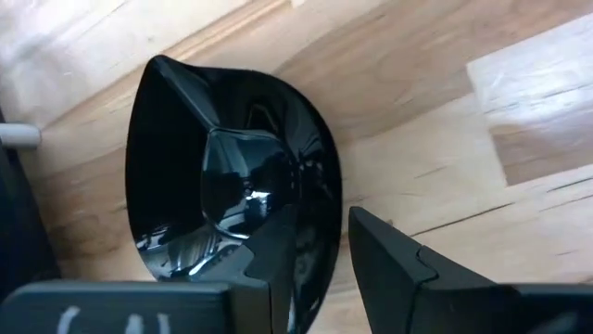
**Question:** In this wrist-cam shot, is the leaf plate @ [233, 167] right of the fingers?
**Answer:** no

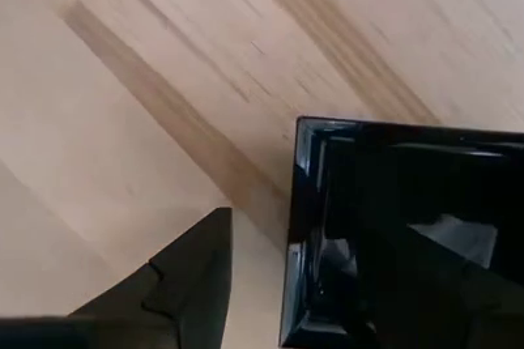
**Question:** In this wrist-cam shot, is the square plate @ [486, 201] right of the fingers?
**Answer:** yes

